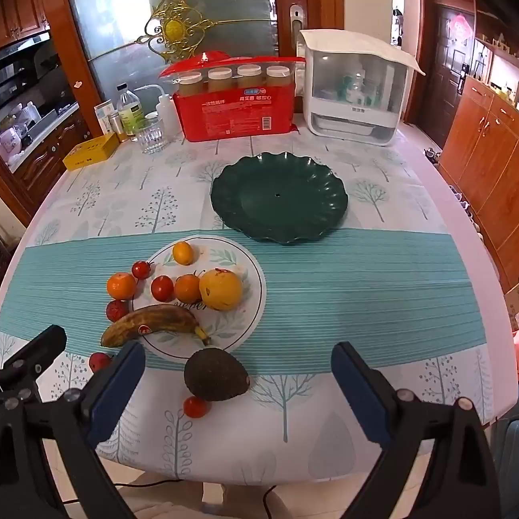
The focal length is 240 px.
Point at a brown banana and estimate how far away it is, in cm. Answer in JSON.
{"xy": [156, 317], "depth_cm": 29.5}
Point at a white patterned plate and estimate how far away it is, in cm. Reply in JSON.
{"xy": [229, 328], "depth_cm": 31.2}
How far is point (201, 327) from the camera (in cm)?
31.7
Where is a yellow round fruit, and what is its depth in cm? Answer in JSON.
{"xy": [220, 285], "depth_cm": 29.0}
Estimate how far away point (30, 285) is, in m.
0.387
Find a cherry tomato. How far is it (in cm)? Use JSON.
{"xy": [196, 408], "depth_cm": 24.3}
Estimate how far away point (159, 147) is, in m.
0.573
